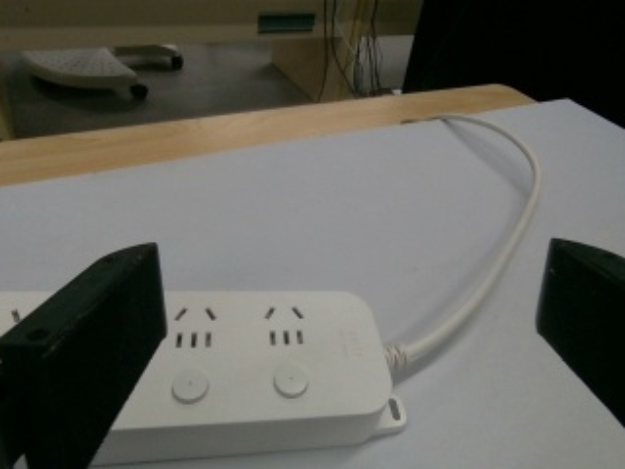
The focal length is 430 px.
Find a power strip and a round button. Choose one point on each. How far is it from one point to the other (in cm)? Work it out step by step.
Power strip: pixel (264, 380), depth ≈ 18.1 cm
Round button: pixel (190, 385), depth ≈ 17.2 cm
Gap in the image plane ≈ 2.9 cm
Depth gap = 18.1 − 17.2 = 0.9 cm
Distance = √(gap in the image plane² + depth gap²) = √(2.9² + 0.9²) = 3.0 cm
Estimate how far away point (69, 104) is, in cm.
157.6
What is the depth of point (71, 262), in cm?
25.2
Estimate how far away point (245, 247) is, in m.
0.28
